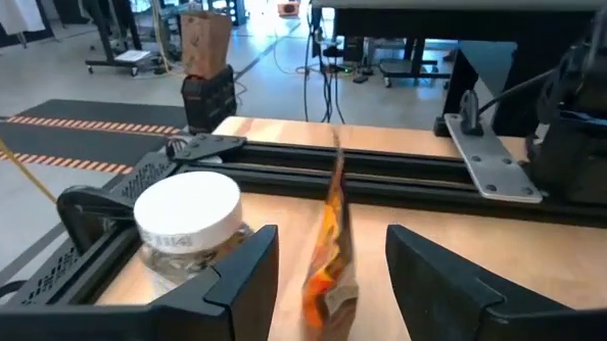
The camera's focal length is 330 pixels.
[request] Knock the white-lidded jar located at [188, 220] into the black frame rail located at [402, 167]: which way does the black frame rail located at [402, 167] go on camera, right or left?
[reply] Right.
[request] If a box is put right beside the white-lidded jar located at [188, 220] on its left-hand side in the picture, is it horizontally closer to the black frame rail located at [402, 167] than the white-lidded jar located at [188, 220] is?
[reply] No.
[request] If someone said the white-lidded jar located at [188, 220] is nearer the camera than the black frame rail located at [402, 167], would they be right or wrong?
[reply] Right.
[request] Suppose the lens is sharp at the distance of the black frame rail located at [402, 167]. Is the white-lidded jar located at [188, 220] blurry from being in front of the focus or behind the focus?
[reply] In front of the focus.
